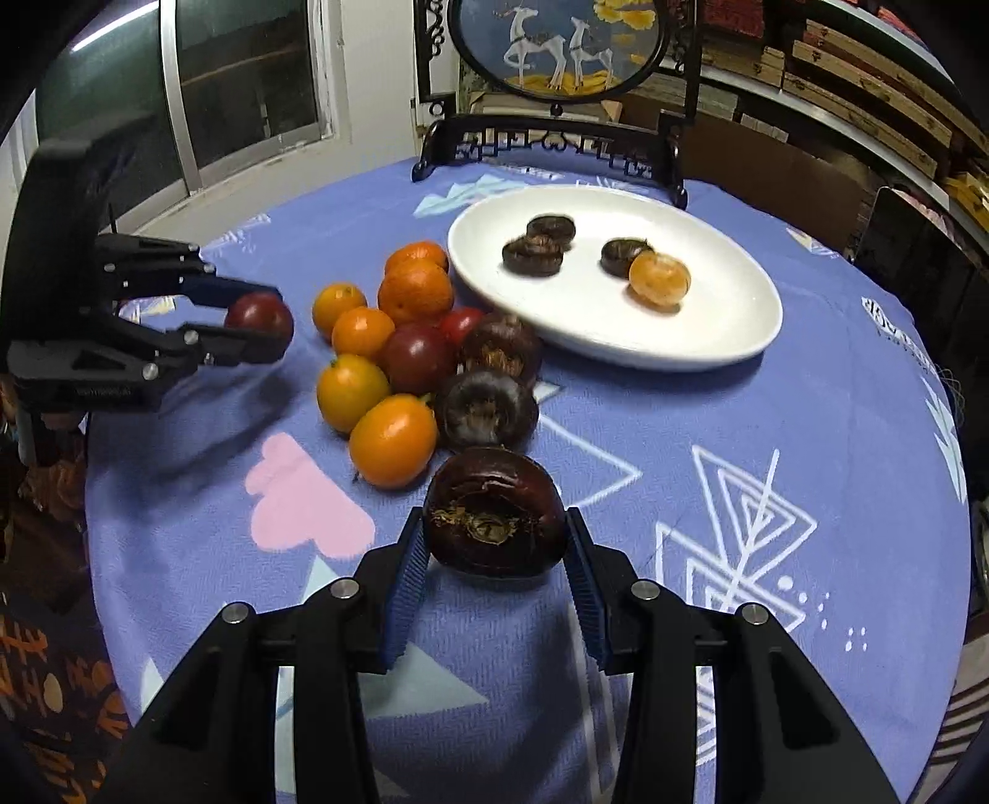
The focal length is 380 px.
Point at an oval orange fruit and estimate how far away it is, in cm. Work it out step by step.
Pixel: (393, 442)
Edge pixels: (361, 475), (428, 408)
Size in pixels = sqrt((428 - 361)**2 + (475 - 408)**2) = 95 px
True size ~ 4.0 cm
Distance from the camera = focal length * true size / size in pixels = 380 * 4.0 / 95 = 16.0 cm
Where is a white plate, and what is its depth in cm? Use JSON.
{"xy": [729, 316], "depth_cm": 23.7}
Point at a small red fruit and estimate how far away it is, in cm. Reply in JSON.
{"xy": [458, 322], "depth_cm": 20.1}
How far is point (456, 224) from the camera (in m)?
0.26
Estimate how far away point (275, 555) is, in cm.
13.9
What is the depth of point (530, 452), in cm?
17.7
